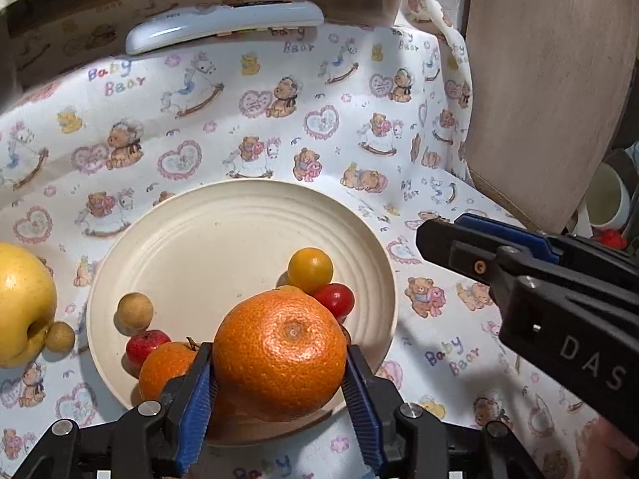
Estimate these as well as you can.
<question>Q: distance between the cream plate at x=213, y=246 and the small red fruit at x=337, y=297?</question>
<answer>approx 102 millimetres</answer>
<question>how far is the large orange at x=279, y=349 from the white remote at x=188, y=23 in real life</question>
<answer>That's roughly 198 millimetres.</answer>
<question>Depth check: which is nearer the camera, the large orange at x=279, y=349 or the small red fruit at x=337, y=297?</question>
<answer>I'd say the large orange.</answer>
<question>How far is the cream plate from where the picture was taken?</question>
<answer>223 millimetres.</answer>
